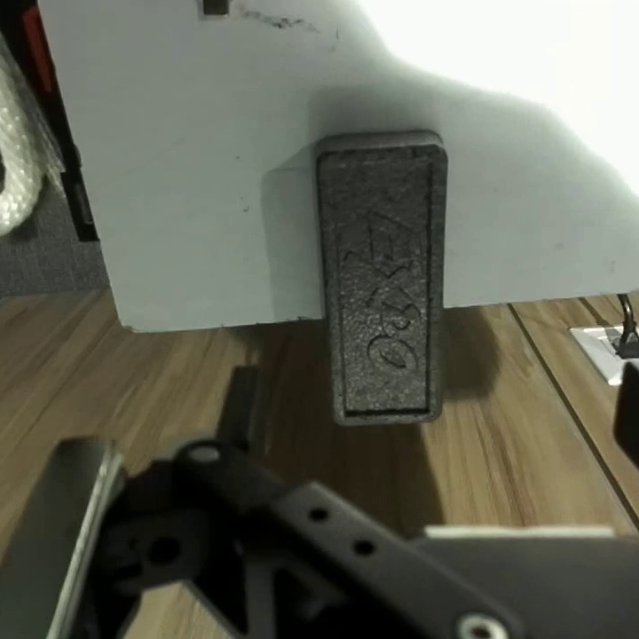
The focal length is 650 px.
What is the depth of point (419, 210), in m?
0.249
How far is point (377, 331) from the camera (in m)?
0.265
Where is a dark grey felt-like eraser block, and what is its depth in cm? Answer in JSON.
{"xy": [382, 171], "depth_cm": 24.5}
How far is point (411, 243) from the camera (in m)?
0.252
